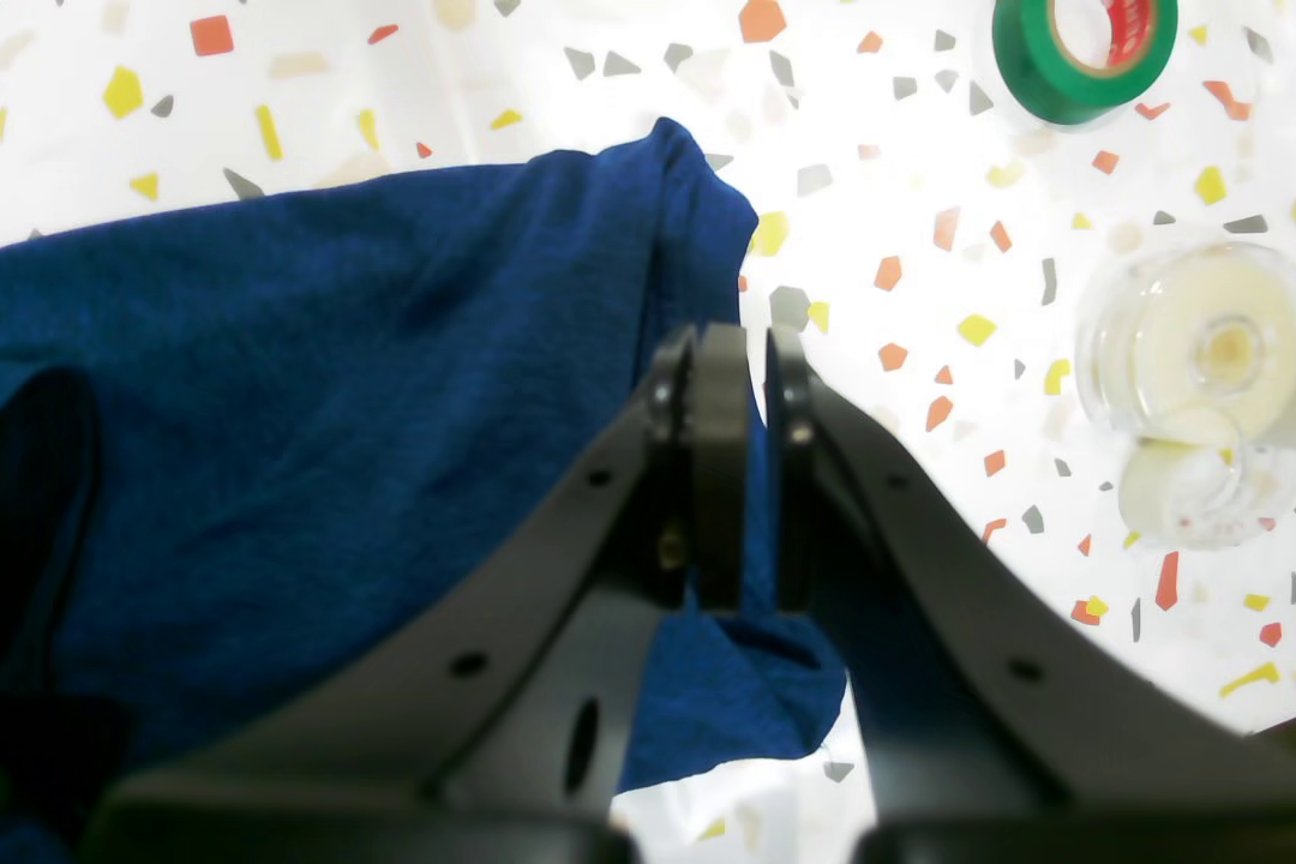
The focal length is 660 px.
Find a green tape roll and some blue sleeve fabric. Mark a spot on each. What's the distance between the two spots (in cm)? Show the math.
Green tape roll: pixel (1066, 91), depth ≈ 19.9 cm
Blue sleeve fabric: pixel (357, 349), depth ≈ 16.6 cm
Offset in the image plane ≈ 21.3 cm
Depth offset = 19.9 − 16.6 = 3.3 cm
Straight-line distance = √(offset in the image plane² + depth offset²) = √(21.3² + 3.3²) = 21.6 cm
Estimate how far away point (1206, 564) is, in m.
0.24
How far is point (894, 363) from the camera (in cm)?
20.7
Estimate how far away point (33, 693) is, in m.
0.16
